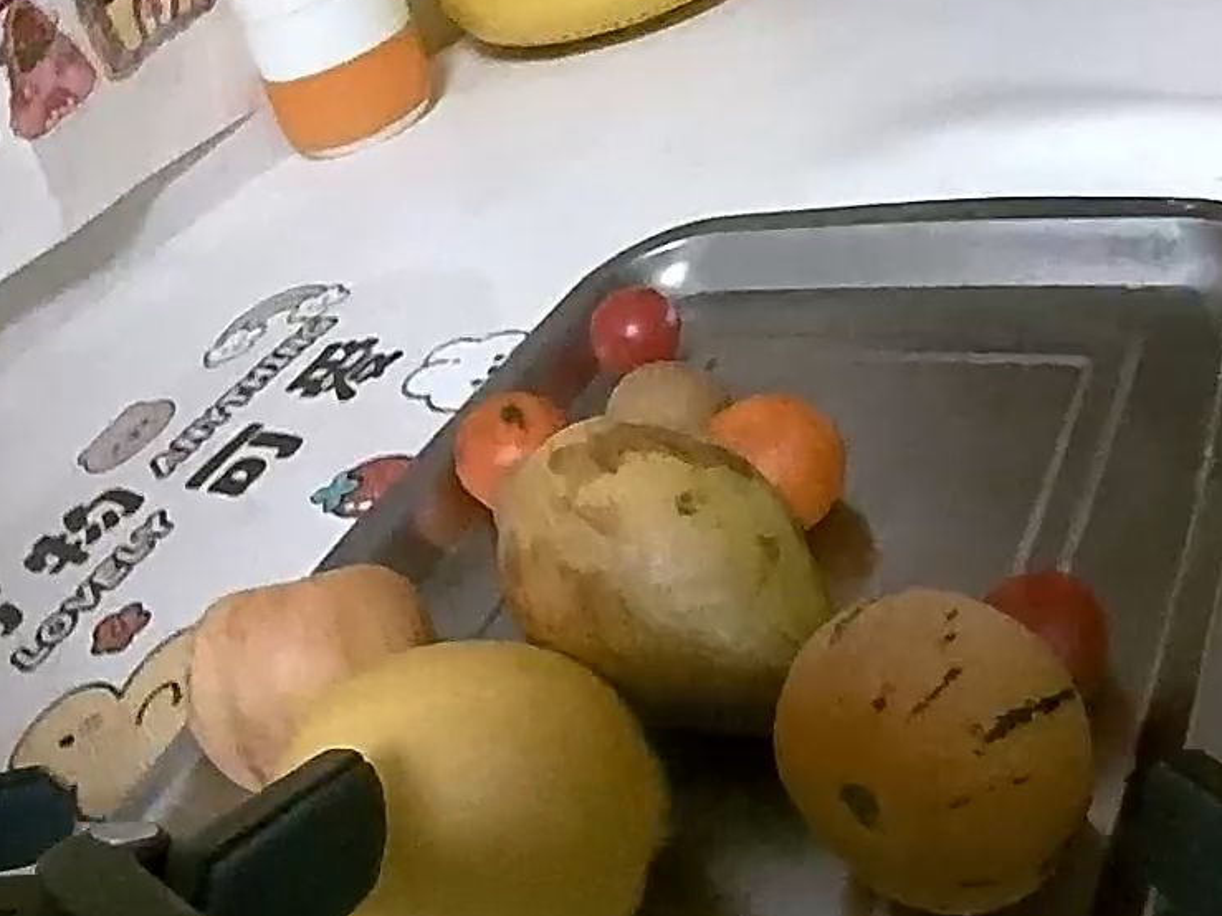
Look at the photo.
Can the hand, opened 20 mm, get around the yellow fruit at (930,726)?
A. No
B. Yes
A
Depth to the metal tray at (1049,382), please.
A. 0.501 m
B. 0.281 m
B
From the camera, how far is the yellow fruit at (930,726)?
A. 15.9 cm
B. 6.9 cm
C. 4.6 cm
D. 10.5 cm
A
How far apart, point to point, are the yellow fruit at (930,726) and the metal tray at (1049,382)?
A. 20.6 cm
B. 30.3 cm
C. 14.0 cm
C
